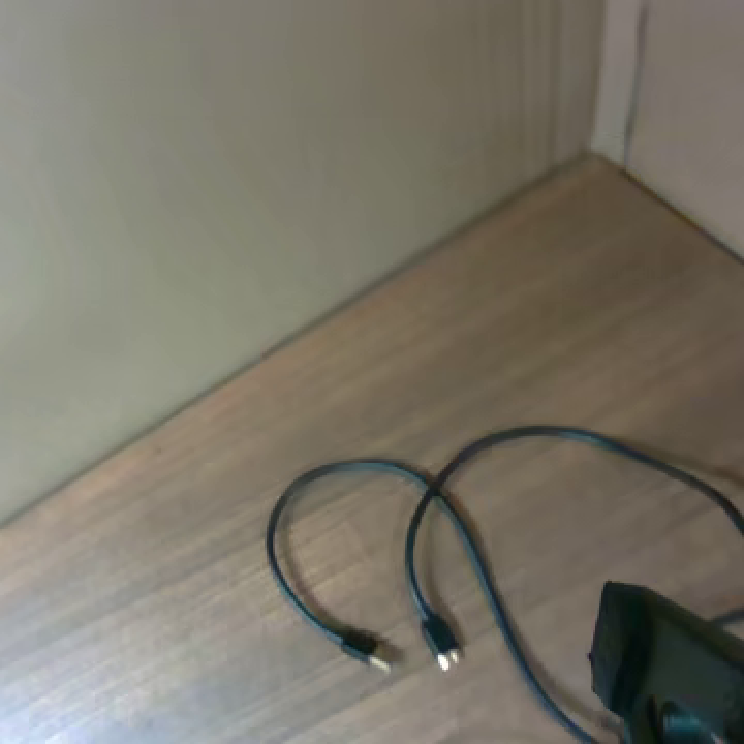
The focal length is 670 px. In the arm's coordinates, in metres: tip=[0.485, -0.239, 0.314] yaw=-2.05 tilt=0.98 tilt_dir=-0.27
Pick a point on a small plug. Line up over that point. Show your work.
Small plug: pixel (439, 633)
Going straight down, the gripper lands at: (462, 718)
Gap right in the picture ~ -0.008 m
Gap up in the picture ~ 0.044 m
Picture right, in the arm's axes = (cos(yaw), sin(yaw)) = (cos(-2.05), sin(-2.05)) = (-0.461, -0.887)
Picture up, in the arm's axes = (-sin(yaw), cos(yaw)) = (0.887, -0.461)
Move = gap right * picture right + gap up * picture up = -0.008 * (-0.461, -0.887) + 0.044 * (0.887, -0.461) = (0.043, -0.013) m
Target = tip + move = (0.485, -0.239) + (0.043, -0.013) = (0.528, -0.252) m
Length of the move = sqrt(0.043**2 + (-0.013)**2) = 0.045 m
Lined up before the move (within 0.02 m)? 0.045 >= 0.02, so no
